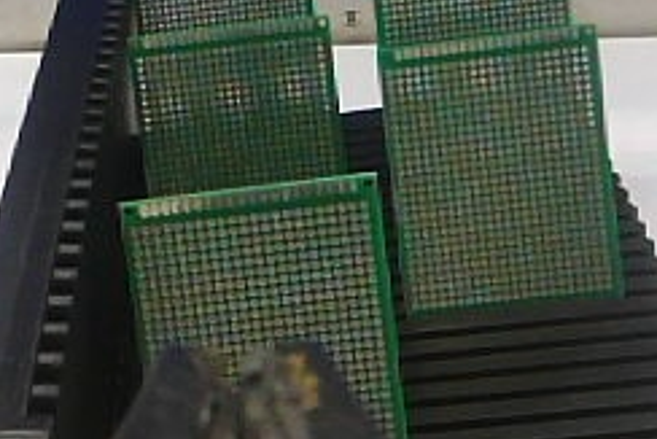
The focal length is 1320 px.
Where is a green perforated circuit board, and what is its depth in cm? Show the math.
Position in the image: (246, 270)
Endpoints: (141, 339), (390, 310)
Size in the image = √((390 − 141)² + (339 − 310)²) = 251 px
Physical size ≈ 5.8 cm
Depth = focal length × physical size ÷ size in the image = 1320 × 5.8 ÷ 251 = 30.5 cm
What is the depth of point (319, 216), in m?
0.30
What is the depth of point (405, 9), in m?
0.40
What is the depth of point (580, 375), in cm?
33.5
